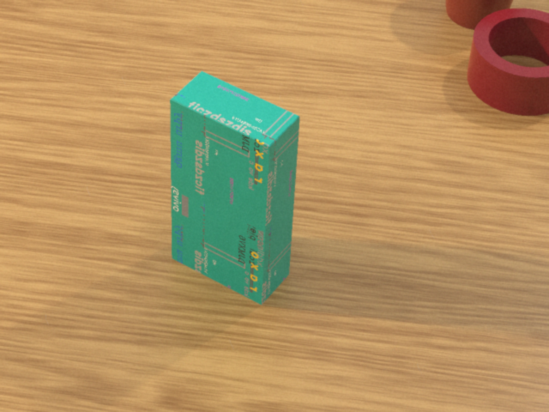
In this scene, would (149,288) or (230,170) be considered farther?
(149,288)

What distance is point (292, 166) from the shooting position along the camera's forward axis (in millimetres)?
1212

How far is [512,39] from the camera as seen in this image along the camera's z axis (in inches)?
59.62

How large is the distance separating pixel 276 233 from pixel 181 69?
31.0 cm

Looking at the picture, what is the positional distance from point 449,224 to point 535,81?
0.580ft

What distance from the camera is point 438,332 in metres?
1.269

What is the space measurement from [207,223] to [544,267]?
0.981 ft

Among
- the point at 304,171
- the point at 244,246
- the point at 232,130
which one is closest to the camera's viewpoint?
the point at 232,130

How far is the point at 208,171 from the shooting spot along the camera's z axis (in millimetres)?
1214

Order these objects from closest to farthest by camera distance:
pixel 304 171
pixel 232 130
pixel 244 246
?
pixel 232 130 → pixel 244 246 → pixel 304 171

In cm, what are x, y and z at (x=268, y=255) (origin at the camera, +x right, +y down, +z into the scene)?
(-0.5, 4.0, 124.8)

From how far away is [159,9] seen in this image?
155.8cm

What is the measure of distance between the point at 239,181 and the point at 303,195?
0.609 ft

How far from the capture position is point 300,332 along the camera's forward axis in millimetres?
1263

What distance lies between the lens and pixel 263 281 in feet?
4.144

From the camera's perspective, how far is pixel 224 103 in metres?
1.186

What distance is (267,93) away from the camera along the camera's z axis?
1474mm

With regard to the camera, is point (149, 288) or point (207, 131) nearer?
point (207, 131)

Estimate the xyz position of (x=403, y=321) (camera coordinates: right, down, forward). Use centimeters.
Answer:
(10.7, 9.6, 127.6)

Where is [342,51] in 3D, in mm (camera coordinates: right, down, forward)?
(68, -153, 1522)

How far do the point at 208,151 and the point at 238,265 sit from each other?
0.116 metres

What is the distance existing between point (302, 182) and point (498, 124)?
207 mm
